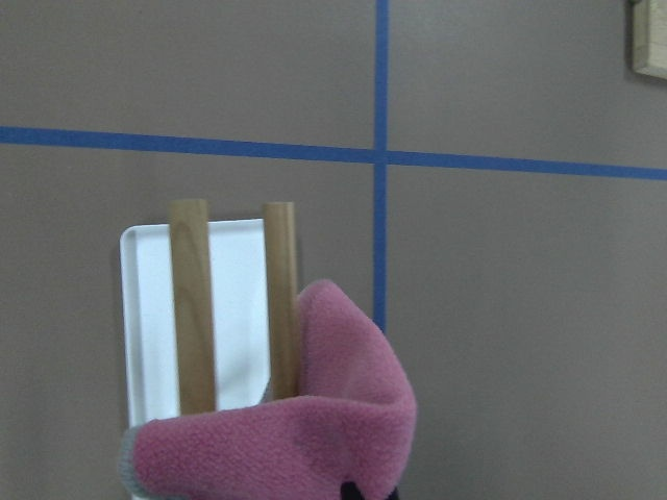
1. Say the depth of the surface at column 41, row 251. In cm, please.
28.4cm.
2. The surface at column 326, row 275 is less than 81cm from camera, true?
Yes.
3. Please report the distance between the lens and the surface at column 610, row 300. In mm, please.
416mm.
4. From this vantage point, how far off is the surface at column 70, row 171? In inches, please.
11.4in.
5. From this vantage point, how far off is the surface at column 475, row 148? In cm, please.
37.5cm.
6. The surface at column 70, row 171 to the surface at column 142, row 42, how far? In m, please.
0.092m.
